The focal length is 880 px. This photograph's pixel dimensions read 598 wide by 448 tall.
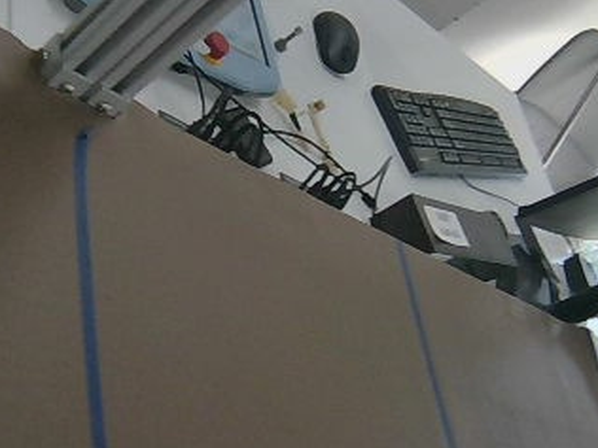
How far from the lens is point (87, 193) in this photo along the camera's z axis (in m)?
0.61

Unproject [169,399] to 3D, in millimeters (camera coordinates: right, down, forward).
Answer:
(-89, 121, 593)

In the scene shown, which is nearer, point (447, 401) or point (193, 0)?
point (193, 0)

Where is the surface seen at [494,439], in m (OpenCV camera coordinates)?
(0.194, 0.215, 0.882)

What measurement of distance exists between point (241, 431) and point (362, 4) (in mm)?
997

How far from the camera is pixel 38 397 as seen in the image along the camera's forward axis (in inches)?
19.77

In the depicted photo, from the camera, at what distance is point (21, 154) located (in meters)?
0.57

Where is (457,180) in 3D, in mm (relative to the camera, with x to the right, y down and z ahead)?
(255, -70, 1465)

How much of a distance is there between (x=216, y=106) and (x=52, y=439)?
0.53 m

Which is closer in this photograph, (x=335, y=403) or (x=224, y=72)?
(x=335, y=403)

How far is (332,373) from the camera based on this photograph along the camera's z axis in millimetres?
753

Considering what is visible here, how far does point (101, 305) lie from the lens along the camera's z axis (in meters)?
0.58

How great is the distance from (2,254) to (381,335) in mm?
408

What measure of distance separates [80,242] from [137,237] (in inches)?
2.34

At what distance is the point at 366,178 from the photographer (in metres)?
1.21

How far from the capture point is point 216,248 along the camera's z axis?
0.71 m

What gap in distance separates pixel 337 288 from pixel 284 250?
0.228 feet

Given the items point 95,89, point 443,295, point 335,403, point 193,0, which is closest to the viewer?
point 193,0

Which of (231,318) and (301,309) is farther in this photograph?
(301,309)

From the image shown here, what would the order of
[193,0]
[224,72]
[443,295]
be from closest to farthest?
1. [193,0]
2. [443,295]
3. [224,72]

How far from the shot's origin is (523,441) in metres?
0.92

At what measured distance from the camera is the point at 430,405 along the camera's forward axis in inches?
32.67

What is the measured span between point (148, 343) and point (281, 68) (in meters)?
0.63
